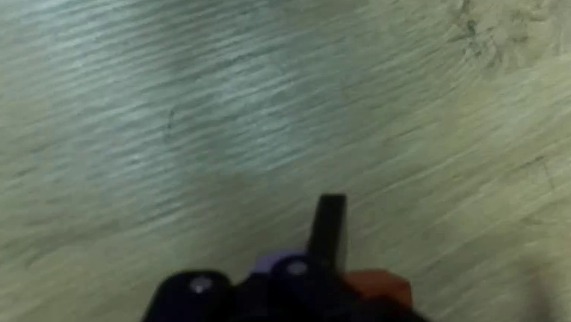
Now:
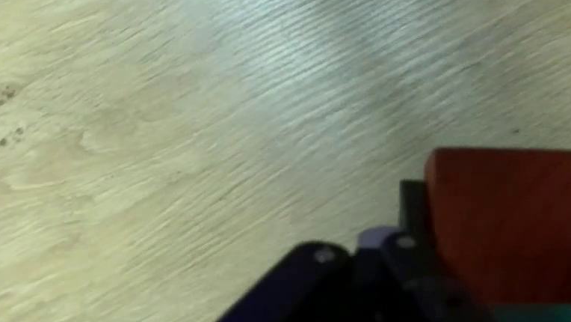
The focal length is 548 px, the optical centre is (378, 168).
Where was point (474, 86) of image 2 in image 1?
out of view
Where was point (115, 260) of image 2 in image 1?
out of view
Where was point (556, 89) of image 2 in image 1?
out of view
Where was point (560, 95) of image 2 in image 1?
out of view
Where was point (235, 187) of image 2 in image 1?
out of view
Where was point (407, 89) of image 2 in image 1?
out of view
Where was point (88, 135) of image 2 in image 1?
out of view
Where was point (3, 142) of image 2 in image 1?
out of view
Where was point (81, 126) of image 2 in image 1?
out of view
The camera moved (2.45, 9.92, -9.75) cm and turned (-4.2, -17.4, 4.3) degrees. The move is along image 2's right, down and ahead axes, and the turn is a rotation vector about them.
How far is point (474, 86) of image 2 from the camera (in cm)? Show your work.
Same point in image 1: out of view, so can't triangulate
Depth by eye ≈ 30.5 cm
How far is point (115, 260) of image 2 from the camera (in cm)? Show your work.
Same point in image 1: out of view, so can't triangulate
Depth by eye ≈ 31.3 cm
